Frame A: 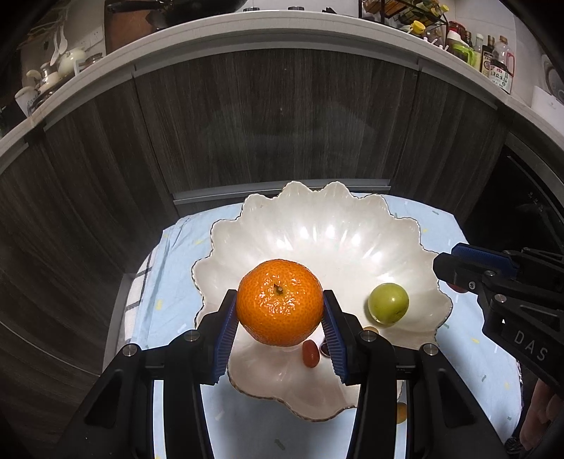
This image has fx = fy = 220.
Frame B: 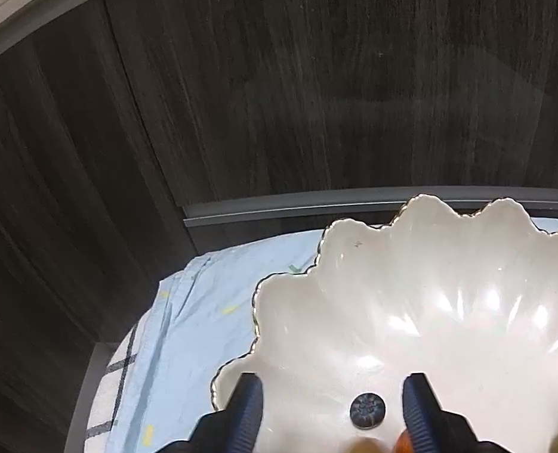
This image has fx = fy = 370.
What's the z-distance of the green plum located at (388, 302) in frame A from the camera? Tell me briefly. Depth: 20.2 cm.
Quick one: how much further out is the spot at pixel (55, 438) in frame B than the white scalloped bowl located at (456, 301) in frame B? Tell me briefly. 34.8 cm behind.
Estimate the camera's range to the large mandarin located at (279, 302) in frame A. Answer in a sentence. The camera is 9.4 cm from the large mandarin located at (279, 302) in frame A.
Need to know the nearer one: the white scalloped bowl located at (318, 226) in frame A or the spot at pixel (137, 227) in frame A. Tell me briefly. the white scalloped bowl located at (318, 226) in frame A
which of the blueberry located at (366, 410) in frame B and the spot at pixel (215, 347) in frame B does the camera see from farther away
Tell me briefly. the spot at pixel (215, 347) in frame B
